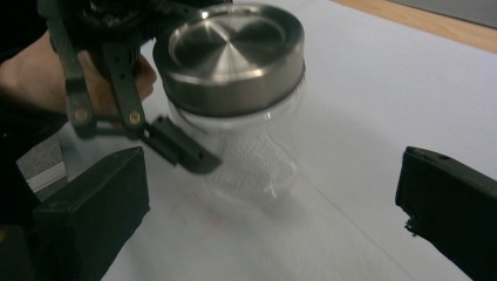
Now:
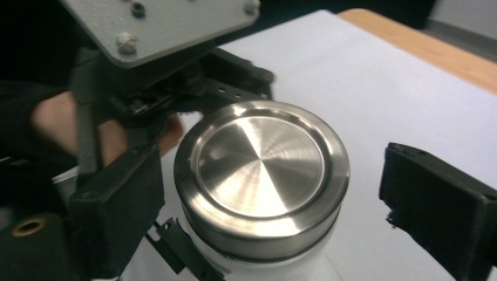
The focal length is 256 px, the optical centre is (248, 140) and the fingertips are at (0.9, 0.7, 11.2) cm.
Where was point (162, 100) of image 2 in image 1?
[132, 15]
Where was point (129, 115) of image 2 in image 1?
[104, 28]
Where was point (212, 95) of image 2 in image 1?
[178, 15]
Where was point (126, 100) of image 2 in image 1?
[96, 14]
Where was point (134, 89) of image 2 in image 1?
[102, 3]
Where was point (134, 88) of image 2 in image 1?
[102, 3]
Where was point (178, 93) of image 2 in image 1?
[146, 9]
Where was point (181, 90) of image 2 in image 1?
[148, 6]
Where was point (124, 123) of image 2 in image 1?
[100, 41]
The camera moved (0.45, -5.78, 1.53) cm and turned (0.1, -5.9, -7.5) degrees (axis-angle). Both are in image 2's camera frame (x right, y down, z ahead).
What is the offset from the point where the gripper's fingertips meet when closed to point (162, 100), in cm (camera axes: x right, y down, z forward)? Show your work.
Same point in image 1: (132, 15)
Lens distortion: small
Corrected for the turn = (132, 15) rotated by (-0.1, 5.9, 7.5) degrees = (179, 8)
Disparity in y = 8 - 100 = -92 px
Pixels from centre = 8 - 140 = -132 px
Depth = (focal length × move down - pixels from centre × move ahead) / disparity = (256 × (-5.78) - (-132) × 1.53) / (-92) = (-1479.68 - (-201.96)) / (-92) = -1277.72 / (-92) = 13.9 cm
Right of the camera = (x - centre x) × depth / focal length = (162 - 248) × 13.9 / 256 = -4.7 cm
Down from the camera = (y - centre y) × depth / focal length = (100 - 140) × 13.9 / 256 = -2.2 cm
From the fingertips = (right, down, depth) - fingertips = (-4.7, -2.2, 13.9) - (0.9, 0.7, 11.2) = (-5.6, -2.9, 2.7) cm
Between the fingers? no
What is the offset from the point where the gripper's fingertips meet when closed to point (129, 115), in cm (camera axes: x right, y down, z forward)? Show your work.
Same point in image 1: (104, 28)
Lens distortion: small
Corrected for the turn = (104, 28) rotated by (-0.1, 5.9, 7.5) degrees = (152, 18)
Disparity in y = 18 - 115 = -97 px
Pixels from centre = 18 - 140 = -122 px
Depth = (focal length × move down - pixels from centre × move ahead) / disparity = (256 × (-5.78) - (-122) × 1.53) / (-97) = (-1479.68 - (-186.66)) / (-97) = -1293.02 / (-97) = 13.3 cm
Right of the camera = (x - centre x) × depth / focal length = (129 - 248) × 13.3 / 256 = -6.2 cm
Down from the camera = (y - centre y) × depth / focal length = (115 - 140) × 13.3 / 256 = -1.3 cm
From the fingertips = (right, down, depth) - fingertips = (-6.2, -1.3, 13.3) - (0.9, 0.7, 11.2) = (-7.1, -2.0, 2.1) cm
Between the fingers? no
